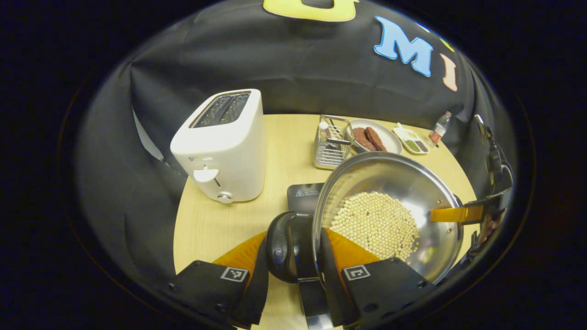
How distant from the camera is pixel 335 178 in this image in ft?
0.537

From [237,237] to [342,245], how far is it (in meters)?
0.230

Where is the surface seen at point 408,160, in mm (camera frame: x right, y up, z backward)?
(207, 13, -204)

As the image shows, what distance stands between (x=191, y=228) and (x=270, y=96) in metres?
0.501

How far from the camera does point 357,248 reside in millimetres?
91

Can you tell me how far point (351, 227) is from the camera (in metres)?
0.187

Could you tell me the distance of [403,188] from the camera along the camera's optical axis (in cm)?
22.2

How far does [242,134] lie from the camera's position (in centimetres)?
18.0

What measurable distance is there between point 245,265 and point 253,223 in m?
0.213

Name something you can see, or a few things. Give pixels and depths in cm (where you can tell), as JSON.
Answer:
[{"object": "white toaster", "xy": [222, 147], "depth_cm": 16.3}, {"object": "wire basket", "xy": [330, 144]}, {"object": "steel pot", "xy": [412, 183], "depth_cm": 21.1}]

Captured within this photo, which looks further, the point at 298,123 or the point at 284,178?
the point at 298,123

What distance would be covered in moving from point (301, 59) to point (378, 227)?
20.12 inches

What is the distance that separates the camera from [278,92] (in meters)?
0.433

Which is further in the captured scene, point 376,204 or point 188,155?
point 376,204

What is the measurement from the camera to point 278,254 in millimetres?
93

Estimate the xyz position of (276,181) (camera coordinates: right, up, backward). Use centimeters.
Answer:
(-4.0, -3.8, -34.6)

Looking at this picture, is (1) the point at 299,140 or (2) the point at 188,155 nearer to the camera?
(2) the point at 188,155

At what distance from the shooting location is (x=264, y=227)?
269mm
